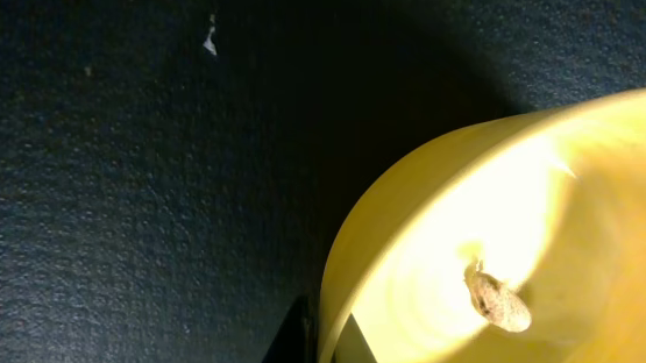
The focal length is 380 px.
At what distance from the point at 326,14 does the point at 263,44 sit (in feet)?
0.057

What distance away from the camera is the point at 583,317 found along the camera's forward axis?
119 millimetres

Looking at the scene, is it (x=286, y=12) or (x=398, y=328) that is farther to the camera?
(x=398, y=328)

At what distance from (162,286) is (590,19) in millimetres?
144

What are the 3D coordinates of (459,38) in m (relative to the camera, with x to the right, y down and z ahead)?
(0.037, -0.039, 0.102)

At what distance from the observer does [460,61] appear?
0.104 meters

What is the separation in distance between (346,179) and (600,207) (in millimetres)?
75

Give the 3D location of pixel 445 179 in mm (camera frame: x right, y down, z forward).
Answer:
(25, 0, 77)

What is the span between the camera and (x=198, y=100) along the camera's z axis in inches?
3.68

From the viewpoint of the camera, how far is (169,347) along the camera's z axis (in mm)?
110

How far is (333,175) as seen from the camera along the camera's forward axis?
4.16 inches

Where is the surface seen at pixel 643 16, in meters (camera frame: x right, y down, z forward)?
(0.095, -0.049, 0.111)

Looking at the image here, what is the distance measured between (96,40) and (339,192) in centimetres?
7.0

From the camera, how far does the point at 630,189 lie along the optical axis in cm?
10.3

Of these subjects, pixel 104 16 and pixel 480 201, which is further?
pixel 480 201

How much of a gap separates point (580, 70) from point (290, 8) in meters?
0.088

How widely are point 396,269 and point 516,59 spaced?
69mm

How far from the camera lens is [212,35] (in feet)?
0.295

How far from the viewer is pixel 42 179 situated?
0.299 feet

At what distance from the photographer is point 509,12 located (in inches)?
4.05
